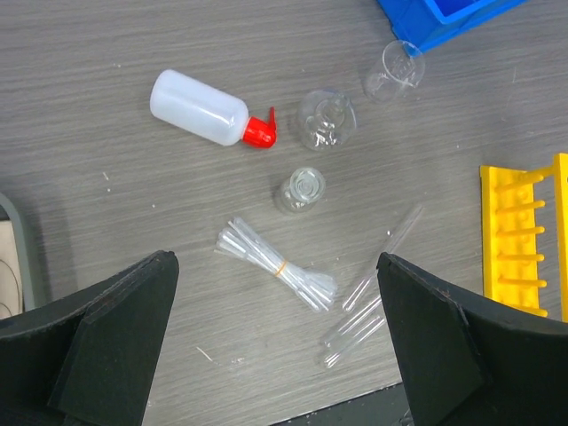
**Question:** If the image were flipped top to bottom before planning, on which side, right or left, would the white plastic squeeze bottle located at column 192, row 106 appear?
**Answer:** left

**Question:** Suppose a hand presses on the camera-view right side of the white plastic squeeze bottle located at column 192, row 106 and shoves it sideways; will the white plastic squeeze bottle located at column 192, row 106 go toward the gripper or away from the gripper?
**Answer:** away from the gripper

